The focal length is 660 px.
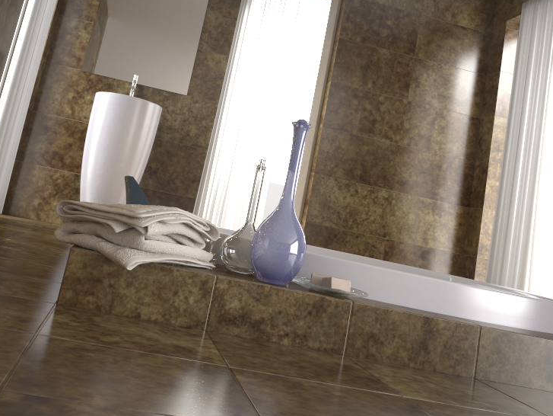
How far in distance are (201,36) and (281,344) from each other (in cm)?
356

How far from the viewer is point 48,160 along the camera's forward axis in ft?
14.8

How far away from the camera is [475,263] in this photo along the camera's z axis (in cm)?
502

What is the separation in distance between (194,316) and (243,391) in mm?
485

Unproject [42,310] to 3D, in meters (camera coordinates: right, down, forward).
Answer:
(-0.47, 0.20, 1.38)

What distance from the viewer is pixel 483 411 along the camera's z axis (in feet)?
4.35

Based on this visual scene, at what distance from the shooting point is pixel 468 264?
5120mm

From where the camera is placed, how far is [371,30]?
5032mm

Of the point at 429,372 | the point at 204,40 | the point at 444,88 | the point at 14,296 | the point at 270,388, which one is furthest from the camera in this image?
the point at 444,88

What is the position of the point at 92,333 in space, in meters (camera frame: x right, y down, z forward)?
(-0.34, 0.22, 1.26)

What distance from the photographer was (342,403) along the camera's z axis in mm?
1145

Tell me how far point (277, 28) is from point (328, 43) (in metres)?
0.47

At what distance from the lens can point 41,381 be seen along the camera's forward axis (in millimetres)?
901

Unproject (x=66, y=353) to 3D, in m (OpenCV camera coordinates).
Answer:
(-0.33, 0.22, 1.08)

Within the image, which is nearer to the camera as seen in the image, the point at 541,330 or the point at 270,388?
the point at 270,388

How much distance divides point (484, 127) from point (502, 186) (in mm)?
657

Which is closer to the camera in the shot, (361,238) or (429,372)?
(429,372)

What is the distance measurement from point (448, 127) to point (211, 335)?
4067mm

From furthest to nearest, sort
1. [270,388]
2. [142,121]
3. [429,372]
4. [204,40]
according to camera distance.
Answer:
1. [204,40]
2. [142,121]
3. [429,372]
4. [270,388]

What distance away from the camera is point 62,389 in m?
0.89

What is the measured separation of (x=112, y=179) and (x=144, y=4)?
1364 millimetres

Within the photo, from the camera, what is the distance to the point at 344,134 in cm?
499

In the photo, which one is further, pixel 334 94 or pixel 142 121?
pixel 334 94
